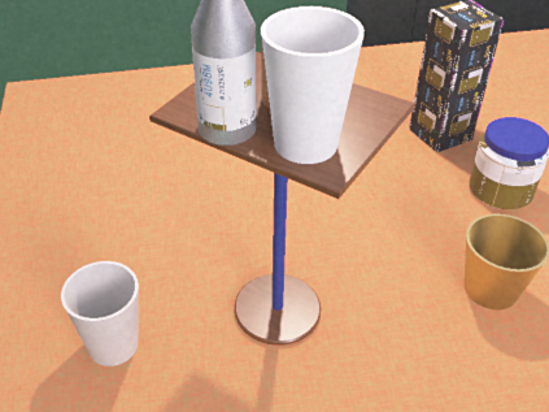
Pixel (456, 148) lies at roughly 101.6 cm from the camera.
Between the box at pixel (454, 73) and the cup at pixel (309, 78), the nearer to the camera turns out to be the cup.
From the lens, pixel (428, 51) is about 94.3 cm away.
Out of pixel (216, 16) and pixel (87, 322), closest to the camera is pixel (216, 16).
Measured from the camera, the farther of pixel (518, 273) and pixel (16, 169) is pixel (16, 169).
